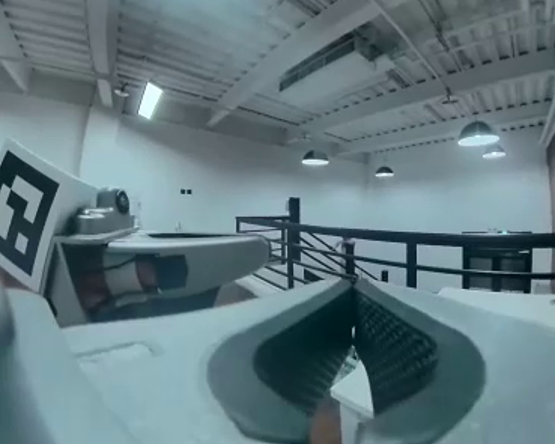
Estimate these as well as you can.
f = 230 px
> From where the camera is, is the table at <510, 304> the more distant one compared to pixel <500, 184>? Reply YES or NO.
NO
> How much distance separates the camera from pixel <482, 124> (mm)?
Looks like 1634 millimeters.
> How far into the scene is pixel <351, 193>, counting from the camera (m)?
Roughly 6.971 meters.
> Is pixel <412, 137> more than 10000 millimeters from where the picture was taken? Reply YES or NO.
NO
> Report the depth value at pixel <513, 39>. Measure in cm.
I'd estimate 103.4 centimeters.
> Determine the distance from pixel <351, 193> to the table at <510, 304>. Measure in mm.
6666 millimeters or so.
